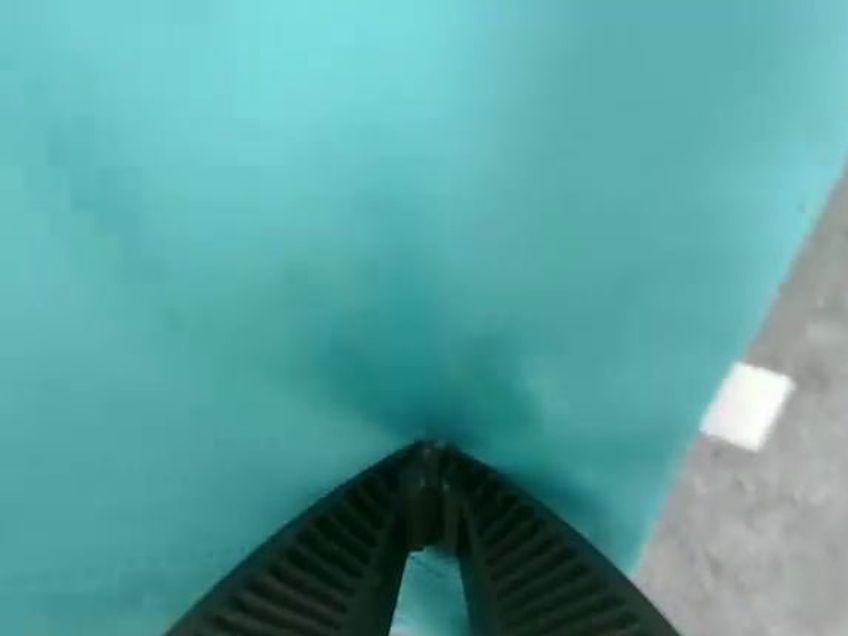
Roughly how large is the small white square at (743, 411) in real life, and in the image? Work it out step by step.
True size ≈ 2.0 cm
Opposite edges: (727, 442), (767, 370)
Size in the image = √((767 − 727)² + (442 − 370)²) = 82 px
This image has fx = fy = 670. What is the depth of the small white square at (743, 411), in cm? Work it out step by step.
Depth = focal length × true size ÷ size in the image = 670 × 2.0 ÷ 82 = 16.3 cm
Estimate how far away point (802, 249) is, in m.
0.156
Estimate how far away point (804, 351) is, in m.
0.163
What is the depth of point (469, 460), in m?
0.124
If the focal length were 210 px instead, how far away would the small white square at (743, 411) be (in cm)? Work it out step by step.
Depth = focal length × true size ÷ size in the image = 210 × 2.0 ÷ 82 = 5.1 cm
